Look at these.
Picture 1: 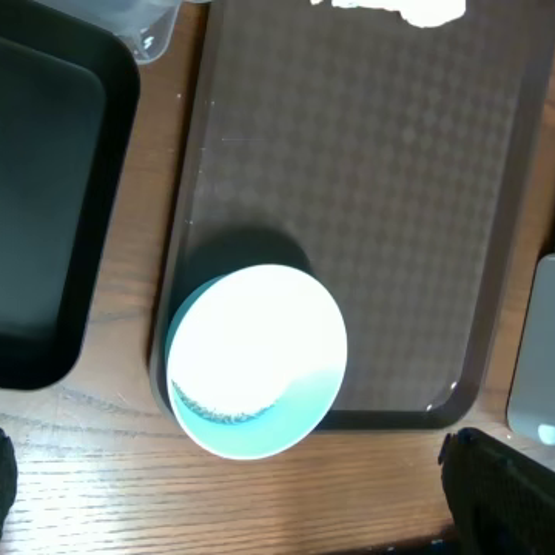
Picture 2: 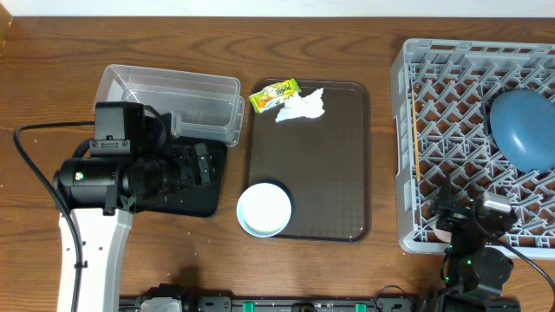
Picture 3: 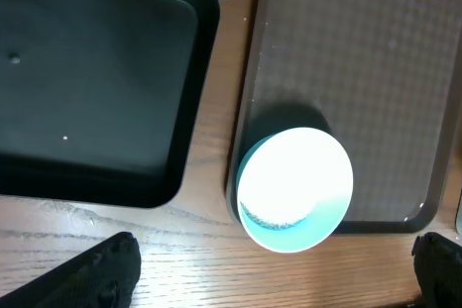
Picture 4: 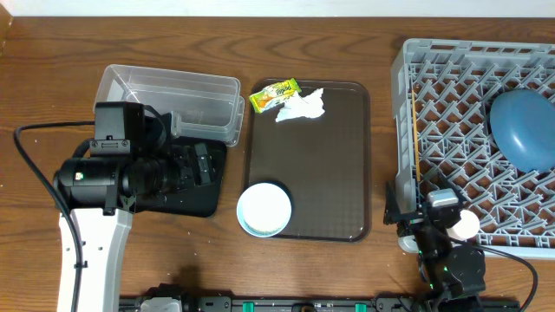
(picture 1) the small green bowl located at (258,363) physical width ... 12 cm
